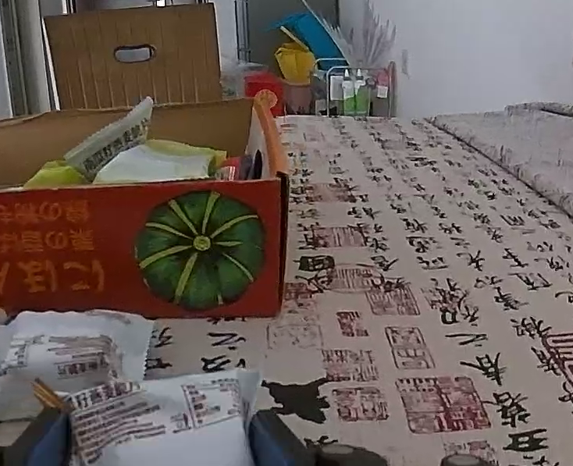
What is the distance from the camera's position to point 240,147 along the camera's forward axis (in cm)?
47.0

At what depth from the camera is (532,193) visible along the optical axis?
48.5 cm

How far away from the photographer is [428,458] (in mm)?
191

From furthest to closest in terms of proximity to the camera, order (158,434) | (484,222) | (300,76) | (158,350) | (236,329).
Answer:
(300,76)
(484,222)
(236,329)
(158,350)
(158,434)

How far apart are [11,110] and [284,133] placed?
321.3 centimetres

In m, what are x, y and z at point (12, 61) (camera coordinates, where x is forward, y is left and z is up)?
(3.381, 1.725, 1.165)

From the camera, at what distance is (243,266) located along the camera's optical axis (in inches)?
10.48

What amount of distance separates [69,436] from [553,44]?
3.695 feet

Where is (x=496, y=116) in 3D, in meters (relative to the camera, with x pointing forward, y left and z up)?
(0.751, -0.292, 0.160)

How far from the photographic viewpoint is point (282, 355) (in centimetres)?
25.0

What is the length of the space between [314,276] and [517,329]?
0.377ft

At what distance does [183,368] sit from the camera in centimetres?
23.7

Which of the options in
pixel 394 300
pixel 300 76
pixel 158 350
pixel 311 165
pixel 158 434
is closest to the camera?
pixel 158 434

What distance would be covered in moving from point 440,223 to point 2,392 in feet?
1.02

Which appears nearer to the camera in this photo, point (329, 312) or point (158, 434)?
point (158, 434)

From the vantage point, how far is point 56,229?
24.9cm

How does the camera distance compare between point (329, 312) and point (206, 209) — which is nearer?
point (206, 209)

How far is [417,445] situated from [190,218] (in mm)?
135

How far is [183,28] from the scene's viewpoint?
1274mm

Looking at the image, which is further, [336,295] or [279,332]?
[336,295]

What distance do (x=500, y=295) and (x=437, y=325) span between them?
0.06 m

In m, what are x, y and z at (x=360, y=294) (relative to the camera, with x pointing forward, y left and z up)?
(0.304, -0.039, -0.032)

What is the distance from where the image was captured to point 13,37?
11.088 ft
